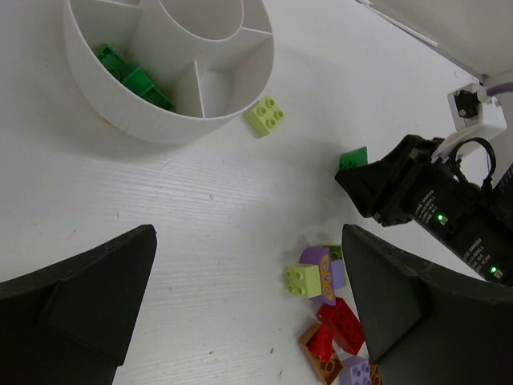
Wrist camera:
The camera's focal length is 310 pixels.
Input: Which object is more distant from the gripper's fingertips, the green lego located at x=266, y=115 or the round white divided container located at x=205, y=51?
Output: The green lego
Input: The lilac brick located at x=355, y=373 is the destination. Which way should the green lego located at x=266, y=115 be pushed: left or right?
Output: Right
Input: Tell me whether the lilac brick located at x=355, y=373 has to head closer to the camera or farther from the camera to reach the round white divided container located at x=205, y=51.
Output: Closer
